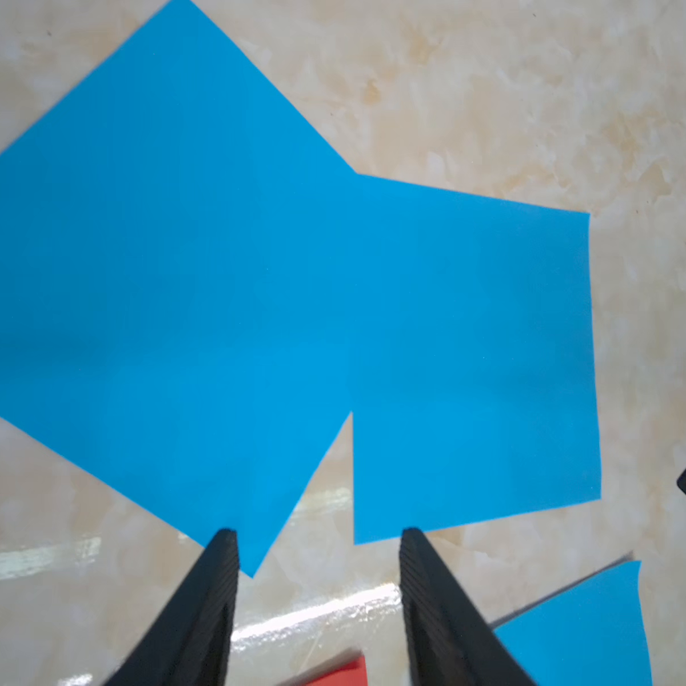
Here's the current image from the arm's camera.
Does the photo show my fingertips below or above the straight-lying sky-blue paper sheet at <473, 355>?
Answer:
below
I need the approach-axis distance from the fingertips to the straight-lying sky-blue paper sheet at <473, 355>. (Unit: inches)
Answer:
5.6 in
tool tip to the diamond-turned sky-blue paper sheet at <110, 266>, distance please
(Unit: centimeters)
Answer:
14.3 cm
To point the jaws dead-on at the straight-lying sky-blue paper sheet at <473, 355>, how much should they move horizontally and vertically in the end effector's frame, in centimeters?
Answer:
right by 9.3 cm and down by 2.9 cm
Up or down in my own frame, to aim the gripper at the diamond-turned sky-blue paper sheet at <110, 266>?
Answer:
up
